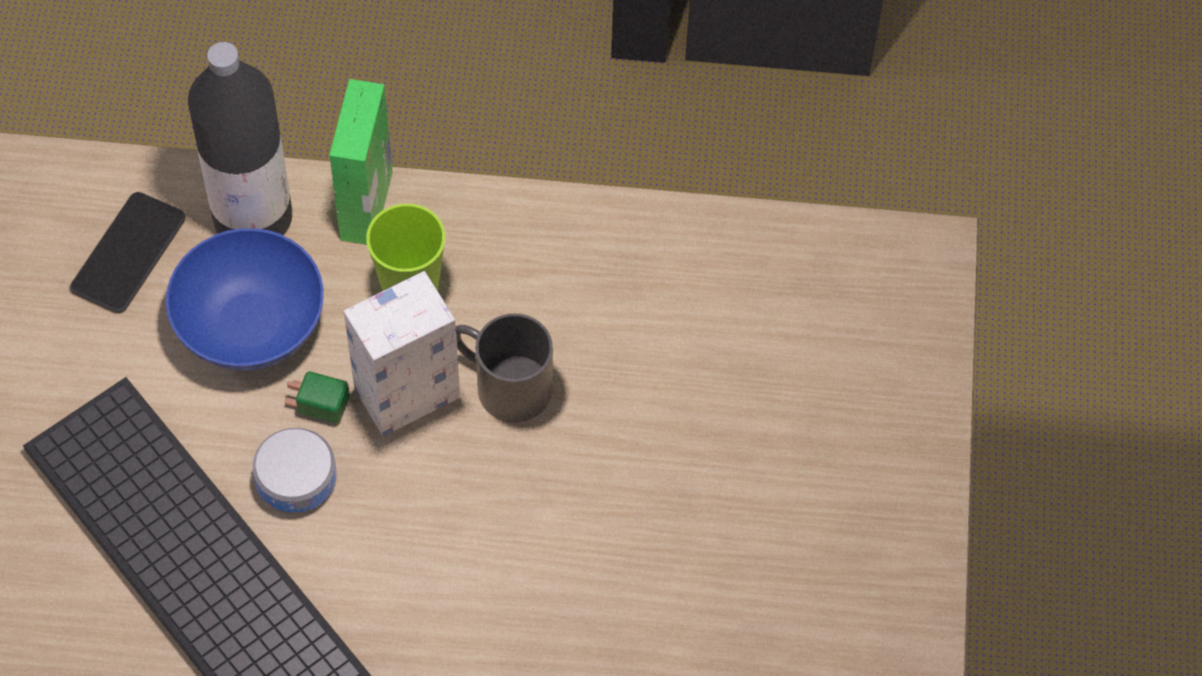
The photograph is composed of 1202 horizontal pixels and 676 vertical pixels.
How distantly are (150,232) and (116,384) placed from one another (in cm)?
19.1

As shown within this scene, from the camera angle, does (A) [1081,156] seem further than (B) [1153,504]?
Yes

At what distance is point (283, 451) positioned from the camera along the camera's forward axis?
2.803 meters

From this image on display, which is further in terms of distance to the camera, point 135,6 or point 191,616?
point 135,6

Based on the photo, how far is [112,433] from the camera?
2829 millimetres

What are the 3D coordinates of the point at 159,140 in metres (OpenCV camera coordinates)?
(-0.661, -0.296, 4.056)

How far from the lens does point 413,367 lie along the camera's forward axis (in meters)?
2.760

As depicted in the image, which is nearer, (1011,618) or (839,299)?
(839,299)

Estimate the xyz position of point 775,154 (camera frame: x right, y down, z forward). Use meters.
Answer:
(0.261, -0.275, 4.063)

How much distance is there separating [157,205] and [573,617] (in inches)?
26.14

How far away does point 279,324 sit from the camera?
2.909 m

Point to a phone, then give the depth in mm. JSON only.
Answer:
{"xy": [128, 253], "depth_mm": 2943}

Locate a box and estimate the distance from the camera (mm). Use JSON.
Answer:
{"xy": [361, 160], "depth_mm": 2808}

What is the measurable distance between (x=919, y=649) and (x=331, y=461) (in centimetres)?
63.2

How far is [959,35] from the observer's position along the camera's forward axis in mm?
4171

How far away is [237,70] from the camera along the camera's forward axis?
2.716m

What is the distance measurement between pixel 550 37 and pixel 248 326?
1.362 meters

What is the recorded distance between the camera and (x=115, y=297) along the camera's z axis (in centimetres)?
291.7

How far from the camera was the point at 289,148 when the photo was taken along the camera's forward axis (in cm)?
405.3
